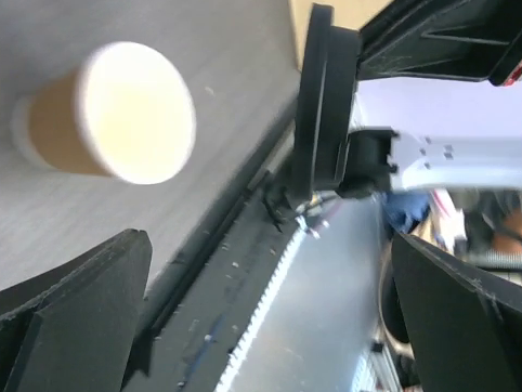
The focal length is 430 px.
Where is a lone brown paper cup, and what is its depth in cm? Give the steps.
Position in the image: (105, 117)
Edge pixels: (96, 174), (118, 42)
Apparent span = sqrt((118 - 96)^2 + (174 - 42)^2) = 134 px
Physical span: about 7.9 cm
Depth = focal length * physical span / apparent span = 430 * 7.9 / 134 = 25.4 cm
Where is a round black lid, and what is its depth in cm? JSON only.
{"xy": [315, 106], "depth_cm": 15.9}
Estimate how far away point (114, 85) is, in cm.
24.7
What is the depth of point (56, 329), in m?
0.085
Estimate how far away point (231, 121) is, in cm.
50.0
